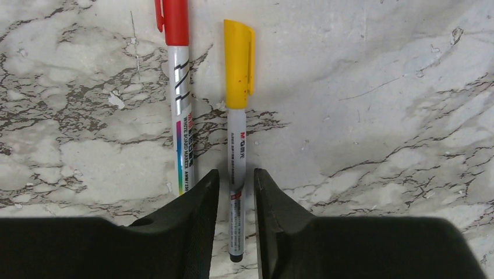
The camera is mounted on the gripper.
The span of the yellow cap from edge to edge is 0.014 m.
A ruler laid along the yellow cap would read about 0.041 m.
